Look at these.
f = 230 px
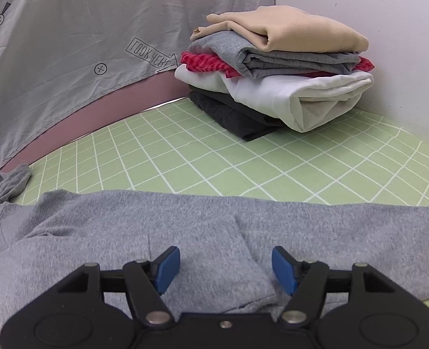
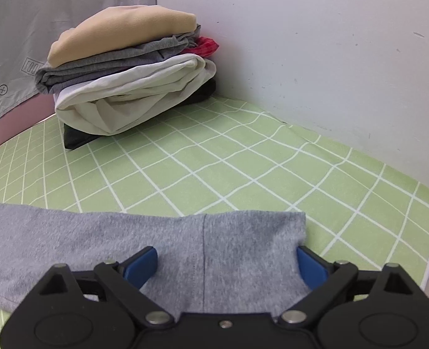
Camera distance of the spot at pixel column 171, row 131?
31.2 cm.
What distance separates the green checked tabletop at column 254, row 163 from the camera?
24.2 cm.
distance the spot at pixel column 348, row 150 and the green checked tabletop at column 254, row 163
11.9 cm.
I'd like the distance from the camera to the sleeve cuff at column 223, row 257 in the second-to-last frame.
16.3 cm.
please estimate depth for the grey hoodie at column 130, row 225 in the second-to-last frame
21.6 cm.
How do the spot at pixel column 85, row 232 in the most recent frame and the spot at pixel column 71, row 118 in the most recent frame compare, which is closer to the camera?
The spot at pixel column 85, row 232 in the most recent frame.
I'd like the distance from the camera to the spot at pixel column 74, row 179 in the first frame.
31.4 cm.
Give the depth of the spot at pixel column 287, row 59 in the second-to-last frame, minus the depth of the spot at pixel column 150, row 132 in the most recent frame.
-6.5 cm.
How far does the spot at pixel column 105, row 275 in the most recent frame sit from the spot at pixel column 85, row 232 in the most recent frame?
11.8 cm.
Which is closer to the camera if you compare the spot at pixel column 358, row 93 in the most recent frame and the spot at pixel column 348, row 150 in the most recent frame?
The spot at pixel column 358, row 93 in the most recent frame.
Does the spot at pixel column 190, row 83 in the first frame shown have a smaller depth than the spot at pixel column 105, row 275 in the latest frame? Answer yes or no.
No.
